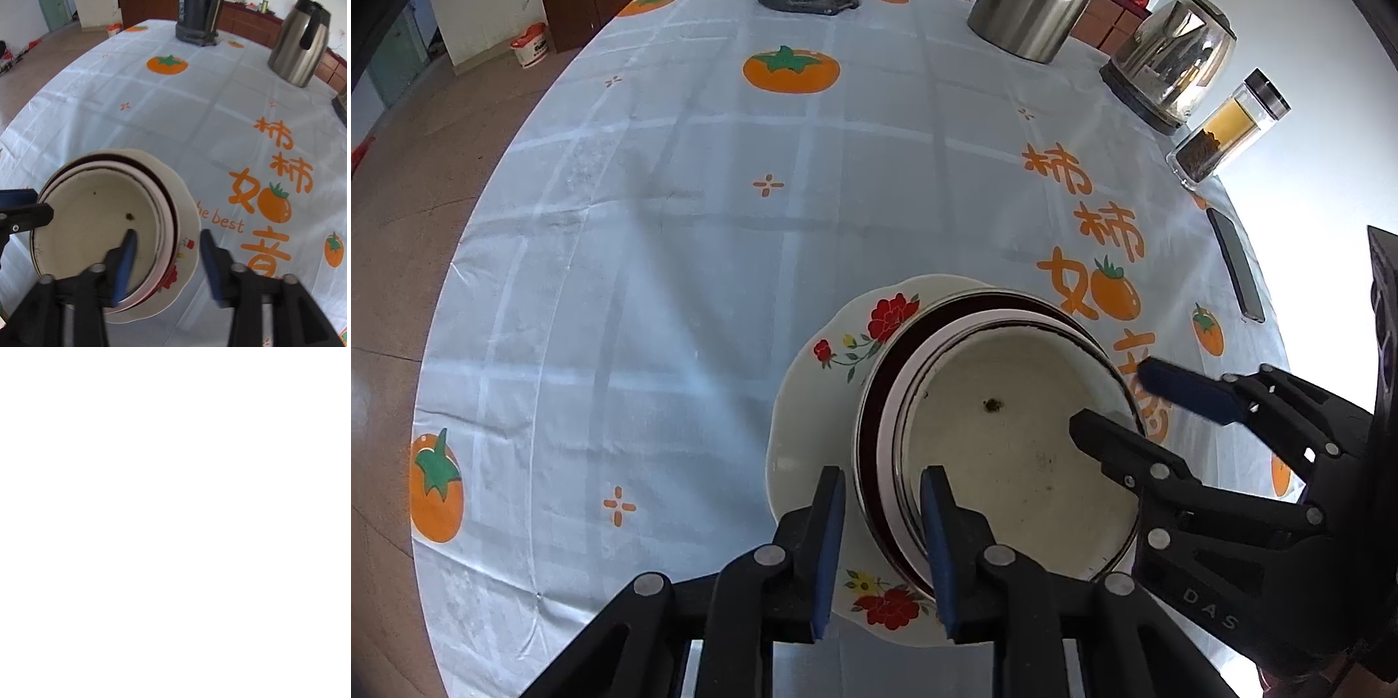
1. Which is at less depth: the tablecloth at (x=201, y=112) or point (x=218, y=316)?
point (x=218, y=316)
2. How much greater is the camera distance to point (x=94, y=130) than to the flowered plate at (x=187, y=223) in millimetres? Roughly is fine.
~97 mm
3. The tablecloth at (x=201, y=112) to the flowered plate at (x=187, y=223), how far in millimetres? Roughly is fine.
~188 mm
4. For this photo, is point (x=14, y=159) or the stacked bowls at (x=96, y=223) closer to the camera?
the stacked bowls at (x=96, y=223)
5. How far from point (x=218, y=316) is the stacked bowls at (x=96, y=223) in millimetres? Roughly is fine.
~169 mm
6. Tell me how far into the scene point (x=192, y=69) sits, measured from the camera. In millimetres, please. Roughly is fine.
~336 mm
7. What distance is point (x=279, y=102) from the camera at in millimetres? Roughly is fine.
~305 mm
